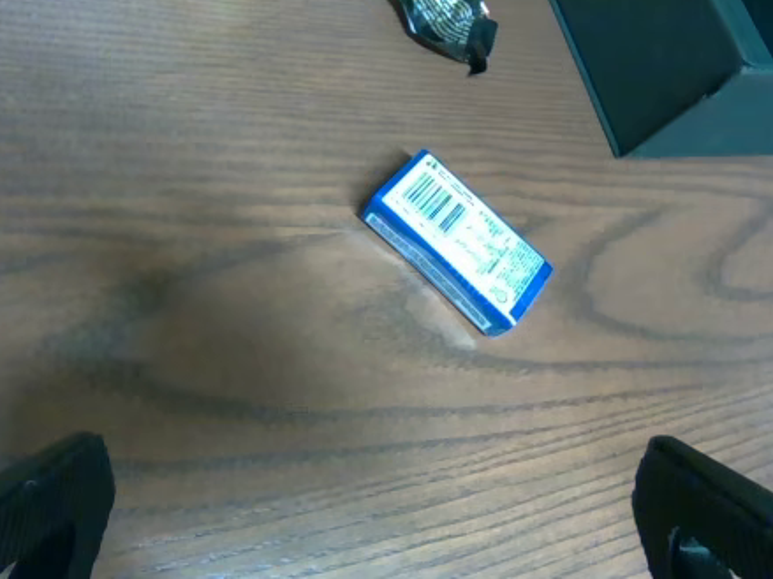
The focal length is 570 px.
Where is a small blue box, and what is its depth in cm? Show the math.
Pixel: (437, 224)
Edge pixels: (391, 180), (527, 308)
Size in pixels = √((527 − 391)² + (308 − 180)²) = 187 px
Actual size ≈ 7.5 cm
Depth = focal length × actual size ÷ size in pixels = 570 × 7.5 ÷ 187 = 22.9 cm
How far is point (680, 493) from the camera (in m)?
0.08
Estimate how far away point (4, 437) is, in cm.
17.2
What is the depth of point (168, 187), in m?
0.22
